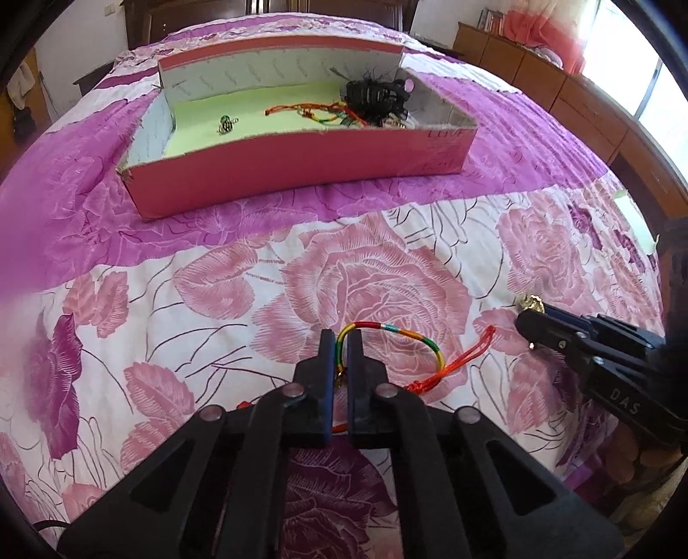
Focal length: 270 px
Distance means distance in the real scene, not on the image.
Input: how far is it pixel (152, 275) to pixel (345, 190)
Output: 14.0 cm.
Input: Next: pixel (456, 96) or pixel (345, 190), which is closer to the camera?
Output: Pixel (345, 190).
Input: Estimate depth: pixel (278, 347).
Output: 11.9 cm.
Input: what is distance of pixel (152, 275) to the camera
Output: 12.6 cm.
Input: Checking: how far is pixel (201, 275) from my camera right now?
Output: 13.2 cm.
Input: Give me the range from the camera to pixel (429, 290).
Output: 14.8 cm.
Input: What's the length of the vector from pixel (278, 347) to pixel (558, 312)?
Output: 18.0 cm.
